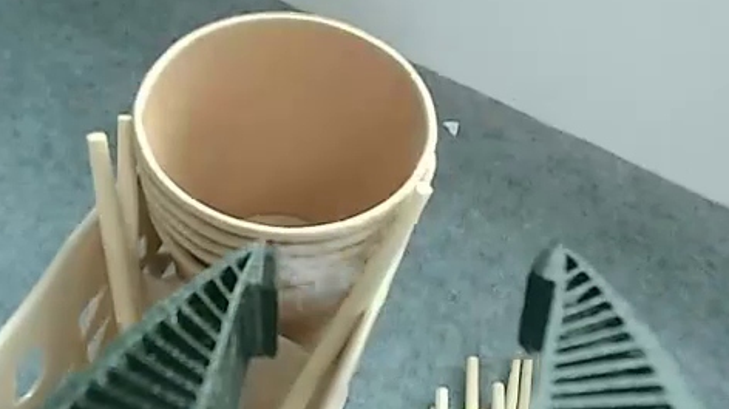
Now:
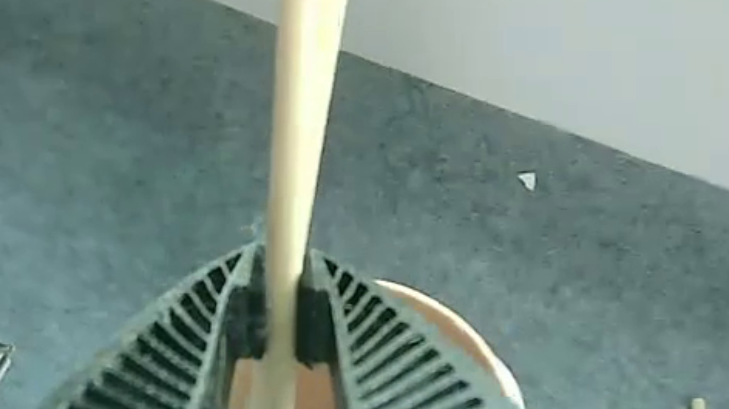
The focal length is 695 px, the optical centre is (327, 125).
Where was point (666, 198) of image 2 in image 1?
[570, 157]
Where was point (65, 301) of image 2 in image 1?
[3, 170]
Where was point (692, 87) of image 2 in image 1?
[602, 52]
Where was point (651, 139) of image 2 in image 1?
[562, 104]
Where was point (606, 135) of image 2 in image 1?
[524, 99]
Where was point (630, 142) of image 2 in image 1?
[545, 107]
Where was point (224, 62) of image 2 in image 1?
[184, 0]
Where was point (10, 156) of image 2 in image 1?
out of view
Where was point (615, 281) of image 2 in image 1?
[519, 214]
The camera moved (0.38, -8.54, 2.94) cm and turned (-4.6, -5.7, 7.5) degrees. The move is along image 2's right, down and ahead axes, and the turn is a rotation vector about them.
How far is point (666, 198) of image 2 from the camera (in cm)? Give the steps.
Match in image 1: (570, 157)
Lens distortion: small
With the camera's turn undone = (570, 157) rotated by (4.6, 5.7, -7.5) degrees = (649, 63)
Disparity in y = 63 − 198 = -135 px
Pixels from centre = 63 − 125 = -62 px
Depth = (focal length × move down − pixels from centre × move ahead) / disparity = (695 × (-8.54) − (-62) × 2.94) / (-135) = (-5935.3 − (-182.28)) / (-135) = -5753.02 / (-135) = 42.6 cm
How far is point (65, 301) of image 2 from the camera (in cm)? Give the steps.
Match in image 1: (3, 170)
Lens distortion: small
With the camera's turn undone = (3, 170) rotated by (4.6, 5.7, -7.5) degrees = (89, 149)
Disparity in y = 149 − 301 = -152 px
Pixels from centre = 149 − 125 = 24 px
Depth = (focal length × move down − pixels from centre × move ahead) / disparity = (695 × (-8.54) − 24 × 2.94) / (-152) = (-5935.3 − 70.56) / (-152) = -6005.86 / (-152) = 39.5 cm
